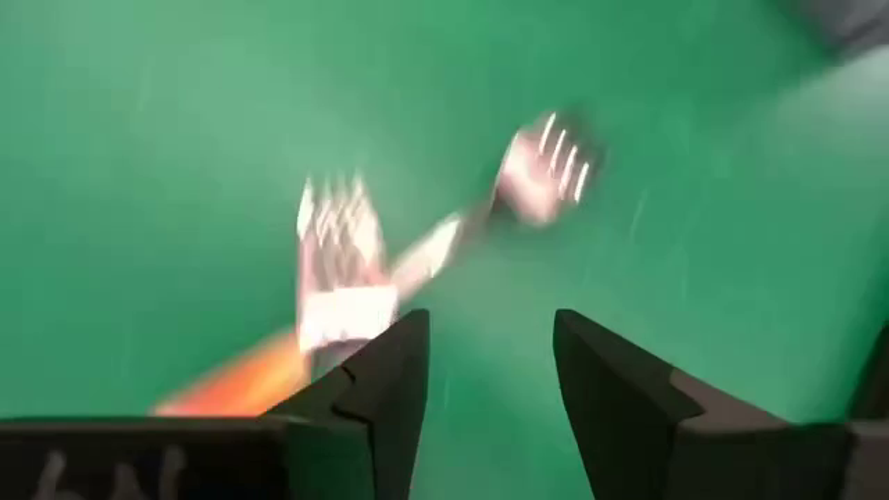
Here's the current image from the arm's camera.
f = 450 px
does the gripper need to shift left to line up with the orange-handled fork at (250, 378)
Yep.
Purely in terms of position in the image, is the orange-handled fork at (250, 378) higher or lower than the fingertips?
Lower.
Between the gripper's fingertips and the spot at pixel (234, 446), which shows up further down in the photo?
The spot at pixel (234, 446).
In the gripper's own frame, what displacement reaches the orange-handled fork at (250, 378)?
Left: 76 millimetres, down: 36 millimetres, forward: 29 millimetres.
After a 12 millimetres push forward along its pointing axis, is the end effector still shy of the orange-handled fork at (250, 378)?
Yep.
